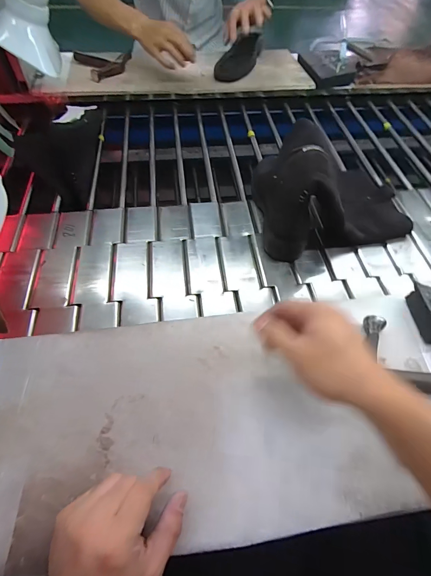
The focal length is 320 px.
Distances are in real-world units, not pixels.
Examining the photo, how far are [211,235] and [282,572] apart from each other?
1.713ft

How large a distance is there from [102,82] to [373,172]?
0.730 m

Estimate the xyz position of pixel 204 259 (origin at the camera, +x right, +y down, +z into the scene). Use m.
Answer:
(-0.019, -0.051, 0.572)

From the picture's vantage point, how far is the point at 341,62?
0.907 meters

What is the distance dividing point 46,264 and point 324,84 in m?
0.857

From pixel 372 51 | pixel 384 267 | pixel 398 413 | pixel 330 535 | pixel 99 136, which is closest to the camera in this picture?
pixel 398 413

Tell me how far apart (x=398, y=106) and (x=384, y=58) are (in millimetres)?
182

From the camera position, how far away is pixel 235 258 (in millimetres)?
578

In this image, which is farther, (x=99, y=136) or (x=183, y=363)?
(x=99, y=136)

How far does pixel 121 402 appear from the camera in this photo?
37.2 centimetres

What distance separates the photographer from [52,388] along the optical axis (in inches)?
14.76

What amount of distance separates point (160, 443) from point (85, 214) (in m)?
0.458

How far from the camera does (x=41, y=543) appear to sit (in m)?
0.304

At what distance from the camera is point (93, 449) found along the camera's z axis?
34.4cm

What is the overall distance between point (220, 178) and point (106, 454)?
0.894 m

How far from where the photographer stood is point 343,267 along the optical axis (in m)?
0.572

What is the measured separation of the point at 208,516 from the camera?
320 mm

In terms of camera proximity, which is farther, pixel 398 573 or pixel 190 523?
pixel 398 573

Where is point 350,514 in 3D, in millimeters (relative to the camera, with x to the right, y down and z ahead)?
(138, 231, 324)

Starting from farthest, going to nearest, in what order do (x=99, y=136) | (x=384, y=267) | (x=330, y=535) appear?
(x=99, y=136), (x=384, y=267), (x=330, y=535)

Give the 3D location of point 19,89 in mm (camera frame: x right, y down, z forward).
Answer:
(-482, -486, 777)

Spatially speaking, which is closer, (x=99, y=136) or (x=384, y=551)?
(x=384, y=551)

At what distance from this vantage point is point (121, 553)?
245mm
